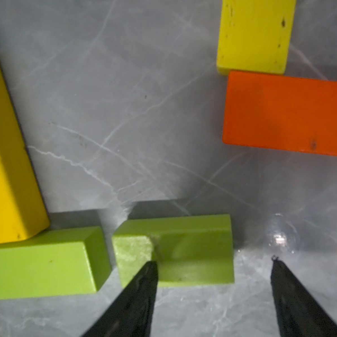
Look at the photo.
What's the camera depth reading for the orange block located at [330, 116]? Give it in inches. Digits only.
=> 2.7
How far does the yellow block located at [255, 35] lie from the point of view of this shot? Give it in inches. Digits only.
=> 2.8
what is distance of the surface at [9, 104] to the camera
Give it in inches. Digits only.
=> 4.4
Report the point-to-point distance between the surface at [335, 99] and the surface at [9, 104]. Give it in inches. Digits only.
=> 6.1
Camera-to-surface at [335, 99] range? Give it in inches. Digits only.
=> 2.6
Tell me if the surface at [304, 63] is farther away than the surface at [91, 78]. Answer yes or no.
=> No
